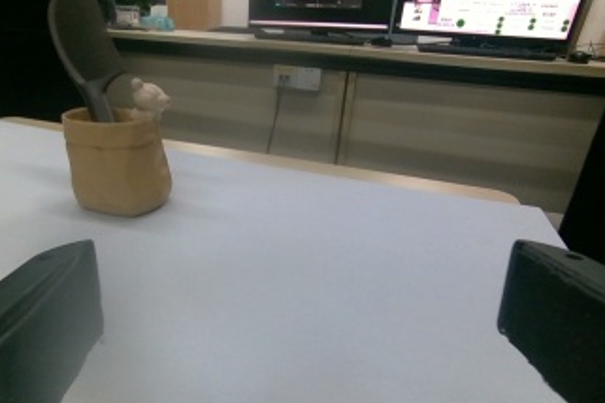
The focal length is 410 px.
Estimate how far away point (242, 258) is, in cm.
29.2
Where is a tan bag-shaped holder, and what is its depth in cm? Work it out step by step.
Pixel: (121, 181)
Opposite edges: (69, 168), (164, 152)
Span in the image = √((164 − 69)² + (168 − 152)²) = 96 px
Actual span ≈ 7.7 cm
Distance = focal length × actual span / span in the image = 410 × 7.7 / 96 = 32.9 cm
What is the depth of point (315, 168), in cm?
53.4
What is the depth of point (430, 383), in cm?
19.9
